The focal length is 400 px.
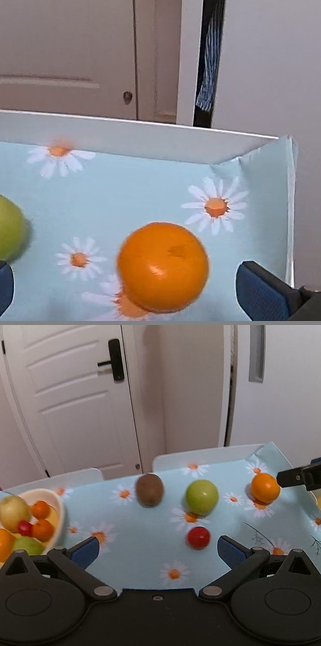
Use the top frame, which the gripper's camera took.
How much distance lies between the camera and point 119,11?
3.816 ft

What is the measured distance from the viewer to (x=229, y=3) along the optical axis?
1.044 ft

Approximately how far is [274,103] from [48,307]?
281 millimetres

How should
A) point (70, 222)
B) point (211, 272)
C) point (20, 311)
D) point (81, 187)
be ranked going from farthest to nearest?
point (81, 187) → point (70, 222) → point (211, 272) → point (20, 311)

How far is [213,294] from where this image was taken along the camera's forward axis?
0.266 meters

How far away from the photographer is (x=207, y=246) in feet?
0.966

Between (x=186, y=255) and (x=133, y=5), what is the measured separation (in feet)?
3.449

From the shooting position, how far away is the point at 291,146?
0.289m

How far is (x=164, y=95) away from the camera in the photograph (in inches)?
54.38

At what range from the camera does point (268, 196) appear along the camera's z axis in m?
0.284

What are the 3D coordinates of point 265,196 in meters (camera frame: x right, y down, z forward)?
(0.079, 0.026, 0.289)

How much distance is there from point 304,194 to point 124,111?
105.4cm

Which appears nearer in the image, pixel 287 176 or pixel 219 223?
pixel 287 176

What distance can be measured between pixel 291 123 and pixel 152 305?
0.817 ft

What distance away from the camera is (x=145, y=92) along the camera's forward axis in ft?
4.541

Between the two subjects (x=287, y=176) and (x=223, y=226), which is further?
(x=223, y=226)

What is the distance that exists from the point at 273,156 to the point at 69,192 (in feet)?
0.550

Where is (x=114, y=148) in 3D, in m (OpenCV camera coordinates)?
(-0.040, -0.011, 0.349)

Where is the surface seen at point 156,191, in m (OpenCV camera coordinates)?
(-0.003, 0.026, 0.329)

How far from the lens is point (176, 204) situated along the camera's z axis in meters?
0.321

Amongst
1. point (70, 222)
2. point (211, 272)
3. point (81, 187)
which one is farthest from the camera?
point (81, 187)

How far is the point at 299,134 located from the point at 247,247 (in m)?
0.172
